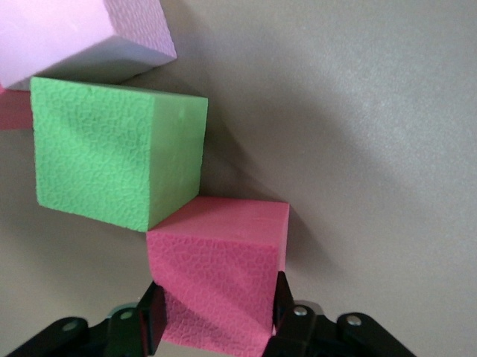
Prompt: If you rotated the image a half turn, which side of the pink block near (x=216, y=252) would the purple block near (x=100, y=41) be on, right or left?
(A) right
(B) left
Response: (A) right

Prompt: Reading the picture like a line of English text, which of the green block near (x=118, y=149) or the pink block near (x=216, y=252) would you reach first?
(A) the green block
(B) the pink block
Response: (A) the green block

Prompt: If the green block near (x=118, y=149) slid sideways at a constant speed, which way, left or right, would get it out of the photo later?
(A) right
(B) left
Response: (A) right

